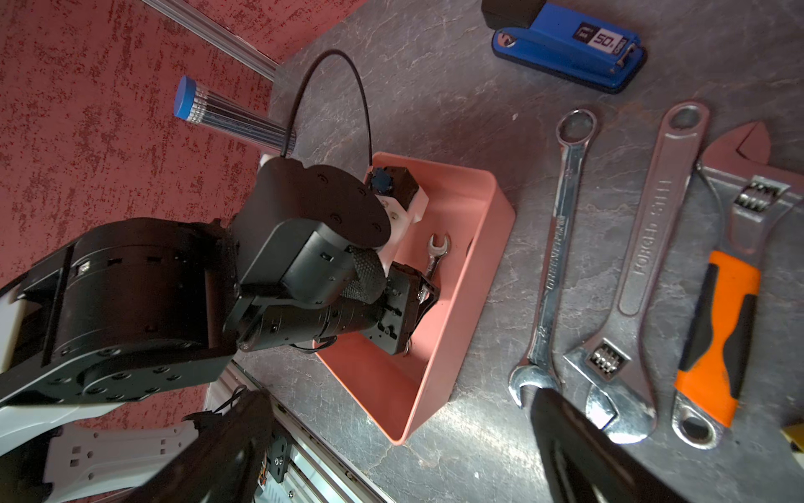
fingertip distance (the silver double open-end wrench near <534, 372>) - 0.209 m
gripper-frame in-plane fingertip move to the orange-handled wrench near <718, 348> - 0.208 m right, 0.049 m down
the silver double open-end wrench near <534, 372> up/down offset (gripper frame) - 0.121 m down
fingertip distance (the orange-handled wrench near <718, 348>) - 0.227 m
